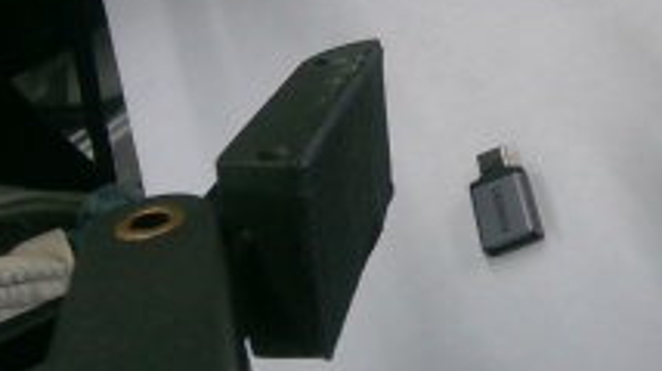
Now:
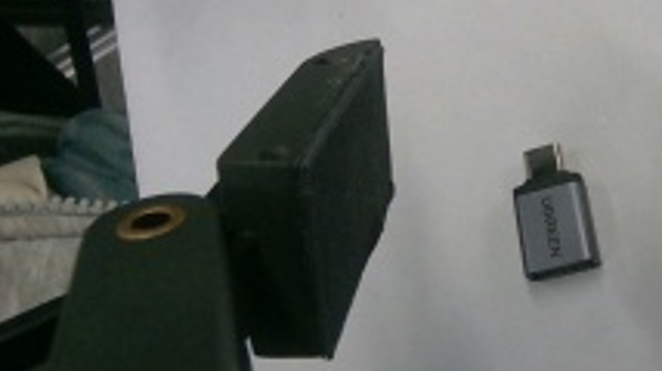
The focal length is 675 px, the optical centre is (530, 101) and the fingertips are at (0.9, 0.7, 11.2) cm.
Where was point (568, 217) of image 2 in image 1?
[514, 200]
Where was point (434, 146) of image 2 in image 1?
[405, 161]
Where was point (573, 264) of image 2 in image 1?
[520, 238]
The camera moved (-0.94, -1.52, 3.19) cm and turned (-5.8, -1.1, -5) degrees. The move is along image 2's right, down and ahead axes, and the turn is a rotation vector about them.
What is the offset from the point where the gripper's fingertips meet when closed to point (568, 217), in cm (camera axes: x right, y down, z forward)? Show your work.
Match in image 1: (514, 200)
Lens distortion: small
Without the rotation = (514, 200) rotated by (5.8, 1.1, 5) degrees = (522, 130)
Disparity in y = 130 − 217 = -87 px
Pixels from centre = 130 − 101 = 29 px
Depth = (focal length × move down − pixels from centre × move ahead) / disparity = (675 × (-1.52) − 29 × 3.19) / (-87) = (-1026 − 92.51) / (-87) = -1118.51 / (-87) = 12.9 cm
Right of the camera = (x − centre x) × depth / focal length = (568 − 530) × 12.9 / 675 = 0.7 cm
Down from the camera = (y − centre y) × depth / focal length = (217 − 101) × 12.9 / 675 = 2.2 cm
From the fingertips = (right, down, depth) − fingertips = (0.7, 2.2, 12.9) − (0.9, 0.7, 11.2) = (-0.2, 1.5, 1.7) cm
Would closing now pinch that exact spot? no
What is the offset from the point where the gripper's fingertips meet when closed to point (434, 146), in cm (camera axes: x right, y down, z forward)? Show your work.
Match in image 1: (405, 161)
Lens distortion: small
Without the rotation = (405, 161) rotated by (5.8, 1.1, 5) degrees = (417, 82)
Disparity in y = 82 − 146 = -64 px
Pixels from centre = 82 − 101 = -19 px
Depth = (focal length × move down − pixels from centre × move ahead) / disparity = (675 × (-1.52) − (-19) × 3.19) / (-64) = (-1026 − (-60.61)) / (-64) = -965.39 / (-64) = 15.1 cm
Right of the camera = (x − centre x) × depth / focal length = (434 − 530) × 15.1 / 675 = -2.1 cm
Down from the camera = (y − centre y) × depth / focal length = (146 − 101) × 15.1 / 675 = 1.0 cm
From the fingertips = (right, down, depth) − fingertips = (-2.1, 1.0, 15.1) − (0.9, 0.7, 11.2) = (-3.0, 0.3, 3.9) cm
Would closing now pinch that exact spot? no
